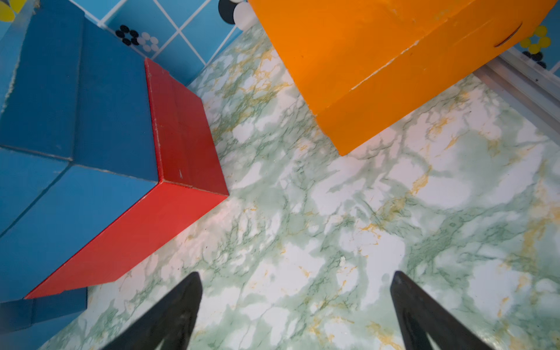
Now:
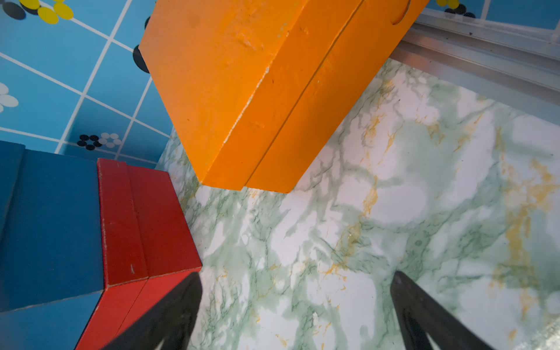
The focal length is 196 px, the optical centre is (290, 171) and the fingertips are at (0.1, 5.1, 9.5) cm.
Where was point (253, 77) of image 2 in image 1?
[398, 44]
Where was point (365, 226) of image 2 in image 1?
[409, 201]
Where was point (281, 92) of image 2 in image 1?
[409, 65]
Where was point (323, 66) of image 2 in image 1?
[437, 60]
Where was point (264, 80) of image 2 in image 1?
[408, 50]
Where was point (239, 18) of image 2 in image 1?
out of view
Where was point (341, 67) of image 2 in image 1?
[444, 67]
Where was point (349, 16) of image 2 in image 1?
[480, 26]
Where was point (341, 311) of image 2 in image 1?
[369, 260]
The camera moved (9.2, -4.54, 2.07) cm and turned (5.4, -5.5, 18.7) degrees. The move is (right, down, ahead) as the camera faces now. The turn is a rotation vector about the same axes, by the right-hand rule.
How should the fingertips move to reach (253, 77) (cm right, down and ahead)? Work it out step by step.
In image 1: (398, 44)
Lens distortion: small
Corrected for the turn = (398, 44) rotated by (-5.4, 5.5, -18.7) degrees = (372, 34)
Parallax in x = 372 - 253 = 119 px
Pixels from centre = 372 - 290 = 82 px
Depth = (focal length × move right - pixels from centre × move ahead) / parallax = (196 × 9.2 - 82 × 2.07) / 119 = (1803.2 - 169.74) / 119 = 1633.46 / 119 = 13.7 cm
Right of the camera ≈ -2.6 cm
Down from the camera ≈ -6.1 cm
Offset = (right, down, depth) - fingertips = (-2.6, -6.1, 13.7) - (0.1, 5.1, 9.5) = (-2.7, -11.2, 4.2) cm
Between the fingers? no
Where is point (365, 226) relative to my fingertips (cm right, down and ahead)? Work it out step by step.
In image 1: (409, 201)
Lens distortion: small
Corrected for the turn = (409, 201) rotated by (-5.4, 5.5, -18.7) degrees = (444, 176)
Parallax in x = 444 - 365 = 79 px
Pixels from centre = 444 - 290 = 154 px
Depth = (focal length × move right - pixels from centre × move ahead) / parallax = (196 × 9.2 - 154 × 2.07) / 79 = (1803.2 - 318.78) / 79 = 1484.42 / 79 = 18.8 cm
Right of the camera ≈ 7.1 cm
Down from the camera ≈ 4.9 cm
Offset = (right, down, depth) - fingertips = (7.1, 4.9, 18.8) - (0.1, 5.1, 9.5) = (7.0, -0.2, 9.3) cm
Between the fingers? no
